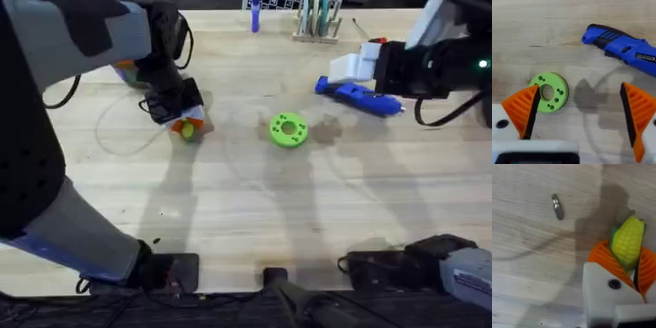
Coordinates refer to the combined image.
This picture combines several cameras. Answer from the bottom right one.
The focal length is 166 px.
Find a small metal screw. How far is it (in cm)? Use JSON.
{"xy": [557, 207], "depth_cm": 17.1}
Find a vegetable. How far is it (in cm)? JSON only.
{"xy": [628, 241], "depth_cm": 17.2}
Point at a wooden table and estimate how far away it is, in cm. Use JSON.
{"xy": [495, 223], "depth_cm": 17.8}
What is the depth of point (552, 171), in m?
0.154
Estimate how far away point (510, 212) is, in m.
0.173
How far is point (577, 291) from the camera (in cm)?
23.8
